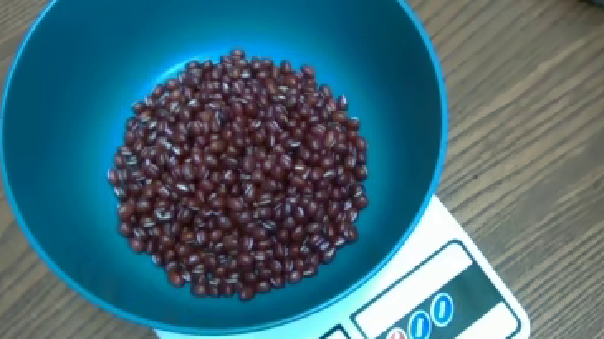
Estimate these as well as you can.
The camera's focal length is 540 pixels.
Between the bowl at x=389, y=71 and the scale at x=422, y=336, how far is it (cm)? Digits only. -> 13
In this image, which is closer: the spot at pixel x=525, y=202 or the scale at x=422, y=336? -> scale at x=422, y=336
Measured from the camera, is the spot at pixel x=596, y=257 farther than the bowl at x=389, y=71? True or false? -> True.
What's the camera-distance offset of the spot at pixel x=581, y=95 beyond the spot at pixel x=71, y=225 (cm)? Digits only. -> 11
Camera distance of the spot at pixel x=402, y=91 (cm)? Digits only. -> 23
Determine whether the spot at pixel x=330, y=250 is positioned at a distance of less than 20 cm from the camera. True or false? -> False.
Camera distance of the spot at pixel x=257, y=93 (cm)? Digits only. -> 27
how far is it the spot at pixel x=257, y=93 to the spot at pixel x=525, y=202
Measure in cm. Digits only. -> 16
